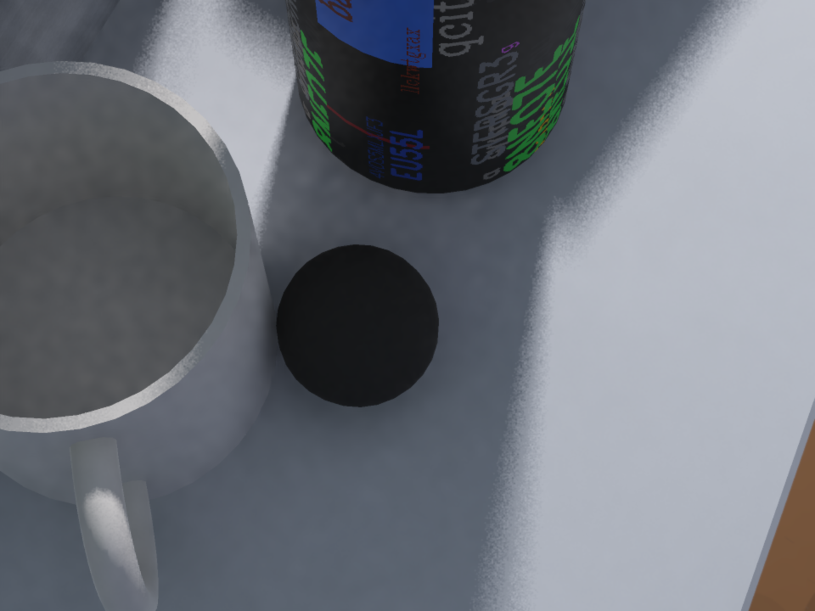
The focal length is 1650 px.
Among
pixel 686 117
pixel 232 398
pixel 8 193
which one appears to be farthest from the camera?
pixel 686 117

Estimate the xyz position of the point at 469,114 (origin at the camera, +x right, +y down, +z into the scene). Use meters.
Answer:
(0.015, -0.045, 0.385)

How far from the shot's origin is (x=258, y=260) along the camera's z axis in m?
0.369

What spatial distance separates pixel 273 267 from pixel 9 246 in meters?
0.069

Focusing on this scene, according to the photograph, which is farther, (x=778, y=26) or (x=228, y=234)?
(x=778, y=26)

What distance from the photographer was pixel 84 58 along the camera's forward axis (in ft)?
1.471

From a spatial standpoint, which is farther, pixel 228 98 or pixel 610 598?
pixel 228 98

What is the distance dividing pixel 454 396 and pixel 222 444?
60mm

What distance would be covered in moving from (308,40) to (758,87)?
0.441 feet

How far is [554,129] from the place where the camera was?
44.2cm

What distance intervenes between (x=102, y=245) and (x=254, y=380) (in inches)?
2.47

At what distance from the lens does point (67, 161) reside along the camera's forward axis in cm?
40.7

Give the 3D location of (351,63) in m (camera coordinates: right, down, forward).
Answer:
(-0.013, -0.055, 0.371)

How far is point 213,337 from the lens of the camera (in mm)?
344

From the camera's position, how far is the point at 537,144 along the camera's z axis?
1.410 feet

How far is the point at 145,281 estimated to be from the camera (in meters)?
0.424

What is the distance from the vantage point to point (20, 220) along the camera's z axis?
424mm
